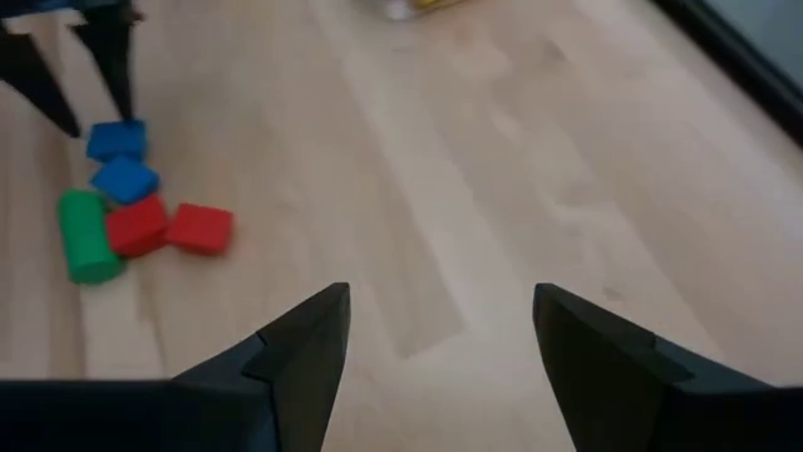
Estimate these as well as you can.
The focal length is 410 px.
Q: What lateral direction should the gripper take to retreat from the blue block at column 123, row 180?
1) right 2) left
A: 1) right
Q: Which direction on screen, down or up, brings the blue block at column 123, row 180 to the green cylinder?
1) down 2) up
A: 1) down
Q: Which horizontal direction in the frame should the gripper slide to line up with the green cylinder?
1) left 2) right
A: 1) left
